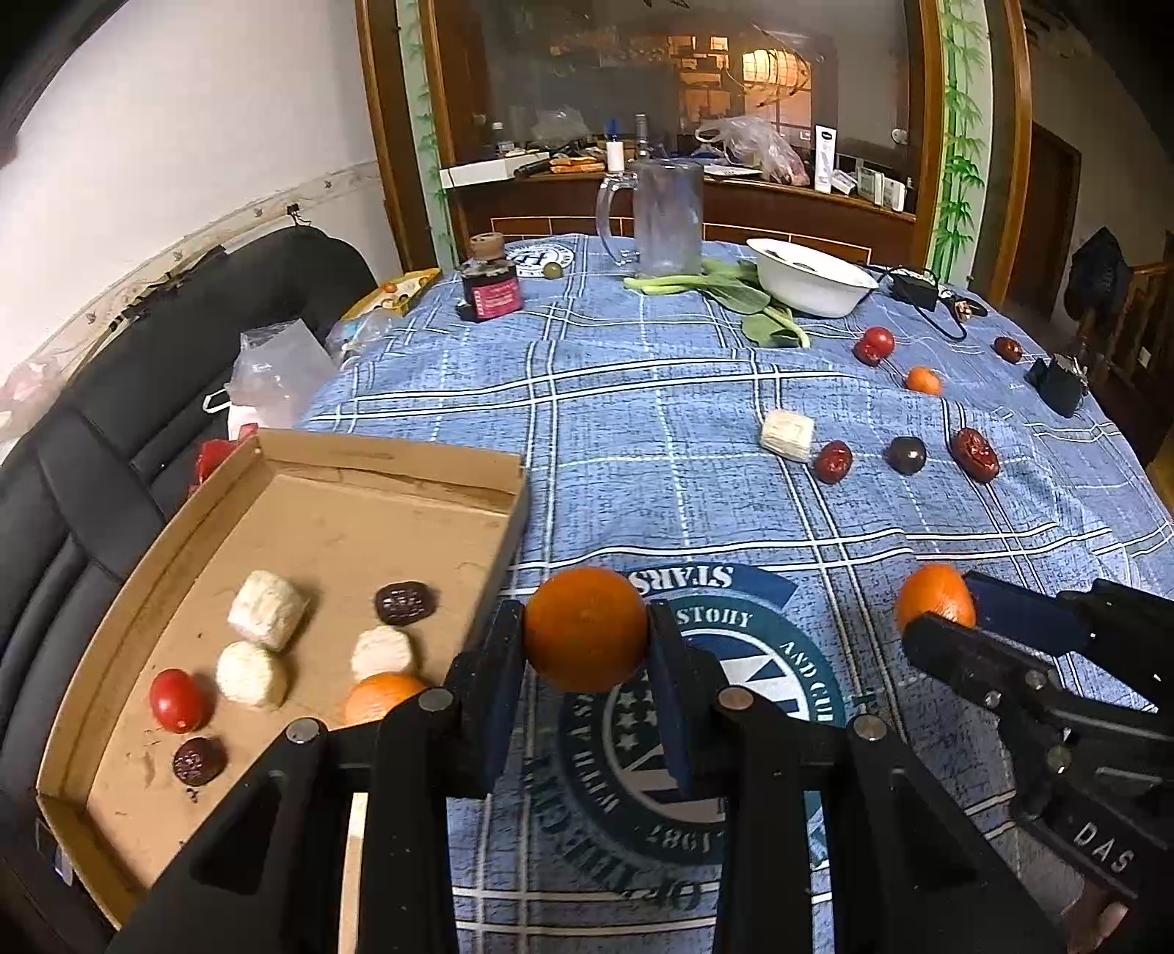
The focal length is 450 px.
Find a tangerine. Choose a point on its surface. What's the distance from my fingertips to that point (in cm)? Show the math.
Where the fingertips would meet: at (585, 612), depth ~ 13.1 cm
Tangerine: at (585, 634), depth ~ 10.4 cm
Forward = object depth - fingertip depth = 10.4 - 13.1 = -2.7 cm
Right of the fingertips ~ 0.0 cm
Down from the fingertips ~ -0.1 cm
Total distance = sqrt(forward**2 + right**2 + down**2) = sqrt((-2.7)**2 + 0.0**2 + (-0.1)**2) = 2.7 cm
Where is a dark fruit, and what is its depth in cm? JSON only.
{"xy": [833, 461], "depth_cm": 23.8}
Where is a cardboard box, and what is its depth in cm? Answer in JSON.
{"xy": [344, 514], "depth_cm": 24.2}
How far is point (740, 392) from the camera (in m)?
0.297
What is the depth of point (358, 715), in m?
0.131
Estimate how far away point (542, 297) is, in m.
0.470
